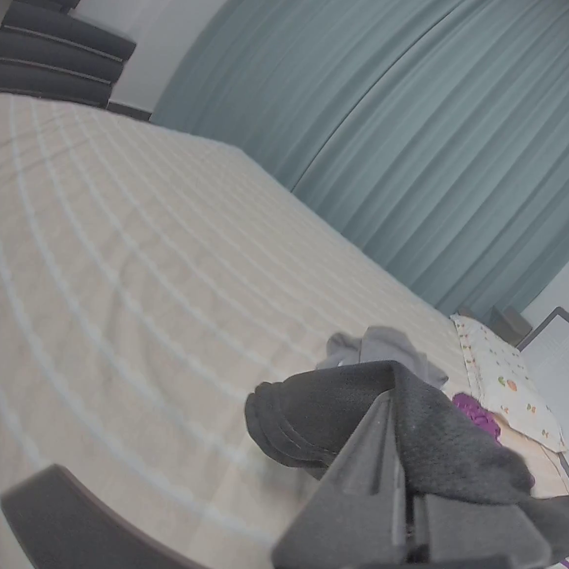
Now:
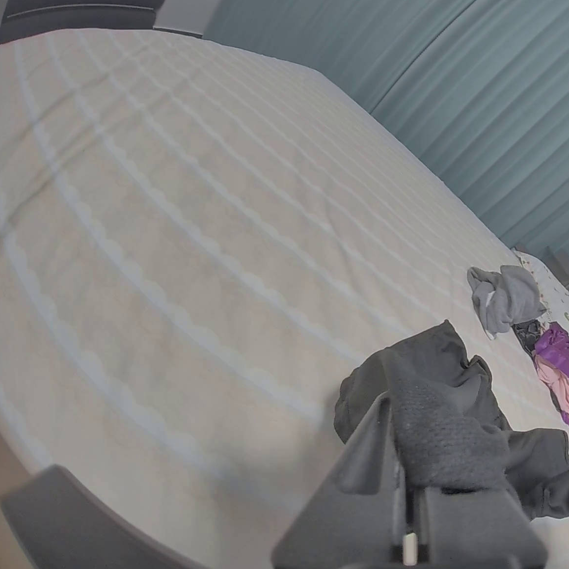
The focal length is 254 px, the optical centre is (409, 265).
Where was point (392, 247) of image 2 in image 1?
[195, 305]
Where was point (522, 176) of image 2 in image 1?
[450, 237]
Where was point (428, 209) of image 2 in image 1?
[304, 272]
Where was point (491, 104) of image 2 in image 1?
[409, 168]
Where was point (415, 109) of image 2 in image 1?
[336, 181]
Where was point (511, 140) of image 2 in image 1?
[434, 201]
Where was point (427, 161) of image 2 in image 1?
[352, 231]
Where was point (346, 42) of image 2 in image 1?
[273, 121]
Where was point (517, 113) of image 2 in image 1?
[436, 173]
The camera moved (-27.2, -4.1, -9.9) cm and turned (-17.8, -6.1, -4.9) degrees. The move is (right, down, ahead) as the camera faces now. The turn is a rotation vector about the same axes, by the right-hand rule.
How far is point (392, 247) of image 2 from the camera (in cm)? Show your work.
In image 1: (195, 305)
Lens distortion: too large to triangulate
Estimated depth ≈ 46.2 cm
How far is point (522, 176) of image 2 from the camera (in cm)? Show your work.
In image 1: (450, 237)
Lens distortion: too large to triangulate
Estimated depth ≈ 149.8 cm
